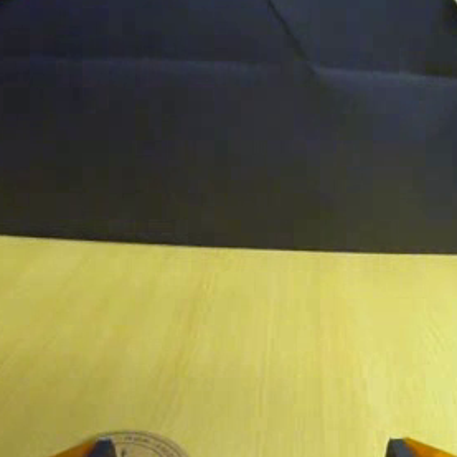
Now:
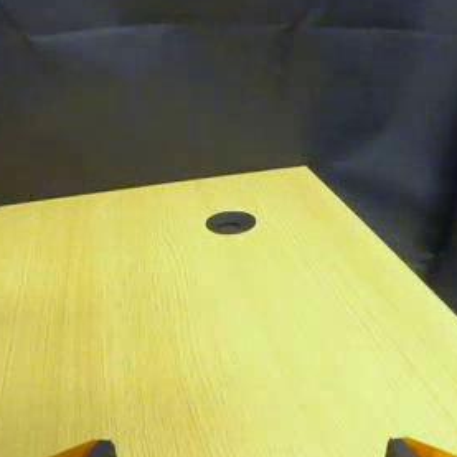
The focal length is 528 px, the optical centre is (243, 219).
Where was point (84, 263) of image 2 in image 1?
[338, 340]
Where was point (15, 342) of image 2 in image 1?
[255, 431]
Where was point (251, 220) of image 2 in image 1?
out of view
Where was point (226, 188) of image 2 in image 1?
out of view
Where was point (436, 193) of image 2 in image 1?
out of view
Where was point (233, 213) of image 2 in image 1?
out of view
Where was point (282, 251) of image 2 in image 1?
out of view
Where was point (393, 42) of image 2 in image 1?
out of view
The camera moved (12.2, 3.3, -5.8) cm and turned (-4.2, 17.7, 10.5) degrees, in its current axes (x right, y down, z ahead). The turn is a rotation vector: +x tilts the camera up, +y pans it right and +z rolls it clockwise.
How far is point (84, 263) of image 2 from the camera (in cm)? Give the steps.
Match in image 1: (338, 340)
Lens distortion: too large to triangulate
Depth by eye ≈ 52.2 cm
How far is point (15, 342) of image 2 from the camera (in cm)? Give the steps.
Match in image 1: (255, 431)
Lens distortion: too large to triangulate
Depth by eye ≈ 40.8 cm
